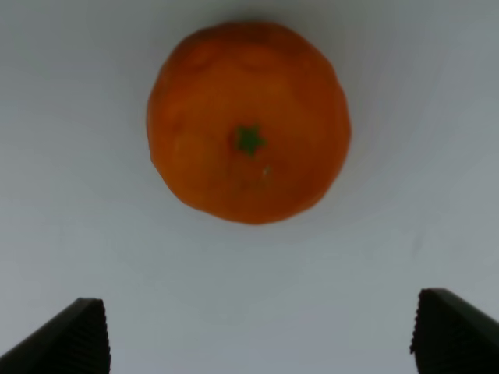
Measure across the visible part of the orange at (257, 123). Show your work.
Actual span: about 7.2 cm
Edge pixels: (146, 123), (349, 123)
Apparent span = 349 - 146 = 203 px
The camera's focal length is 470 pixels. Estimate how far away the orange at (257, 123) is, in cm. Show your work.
Distance from the camera = focal length * actual span / apparent span = 470 * 7.2 / 203 = 16.7 cm
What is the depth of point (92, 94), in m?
0.226
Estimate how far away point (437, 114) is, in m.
0.213
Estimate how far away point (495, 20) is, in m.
0.202
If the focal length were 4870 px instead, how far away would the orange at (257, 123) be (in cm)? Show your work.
Distance from the camera = focal length * actual span / apparent span = 4870 * 7.2 / 203 = 172.7 cm
